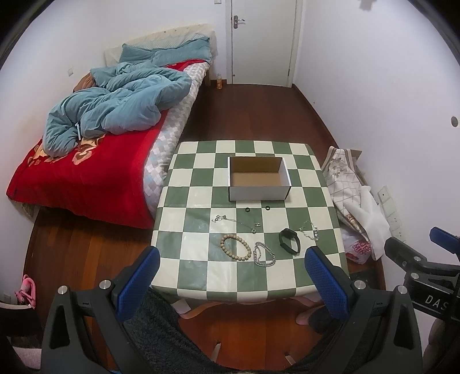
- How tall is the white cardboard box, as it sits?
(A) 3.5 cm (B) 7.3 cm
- B
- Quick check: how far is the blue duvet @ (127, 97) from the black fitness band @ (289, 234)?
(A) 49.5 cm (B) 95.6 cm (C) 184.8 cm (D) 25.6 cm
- B
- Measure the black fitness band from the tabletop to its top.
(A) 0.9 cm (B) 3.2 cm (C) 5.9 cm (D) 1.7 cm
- B
